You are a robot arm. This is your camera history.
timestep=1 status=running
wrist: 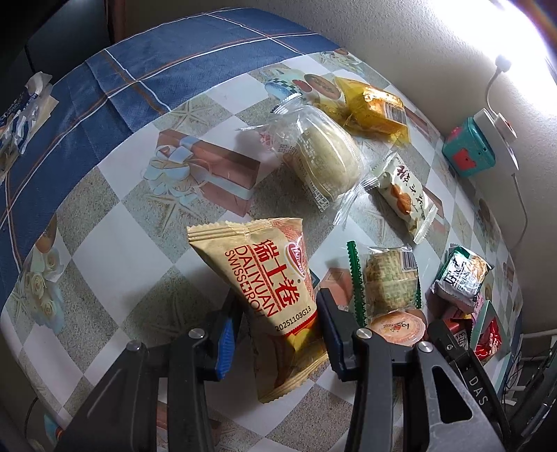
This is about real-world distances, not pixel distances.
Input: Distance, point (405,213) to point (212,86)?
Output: Approximately 233 mm.
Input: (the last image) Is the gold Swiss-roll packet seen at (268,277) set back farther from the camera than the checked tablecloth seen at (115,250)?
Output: No.
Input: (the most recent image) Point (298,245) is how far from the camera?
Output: Approximately 105 mm.
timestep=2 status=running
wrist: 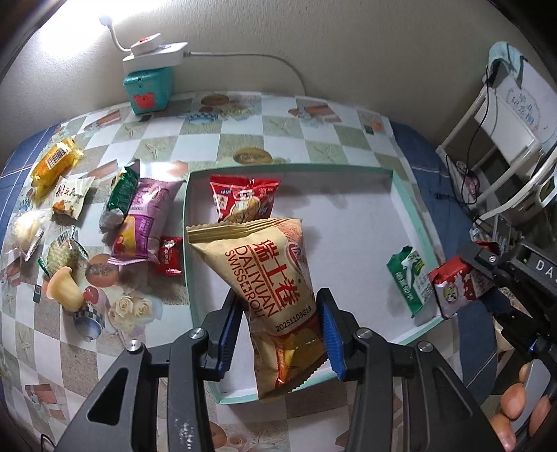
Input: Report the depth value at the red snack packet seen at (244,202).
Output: Approximately 195 mm.
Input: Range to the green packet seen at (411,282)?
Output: Approximately 212 mm.
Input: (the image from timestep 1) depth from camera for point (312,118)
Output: Approximately 138 mm.
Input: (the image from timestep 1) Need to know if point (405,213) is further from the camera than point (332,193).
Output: Yes.
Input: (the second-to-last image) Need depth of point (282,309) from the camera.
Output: Approximately 91 mm.
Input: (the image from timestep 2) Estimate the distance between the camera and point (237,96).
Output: Approximately 337 mm.
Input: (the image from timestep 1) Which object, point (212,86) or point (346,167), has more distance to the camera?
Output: Point (212,86).
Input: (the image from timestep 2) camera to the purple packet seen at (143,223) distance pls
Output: Approximately 175 mm.
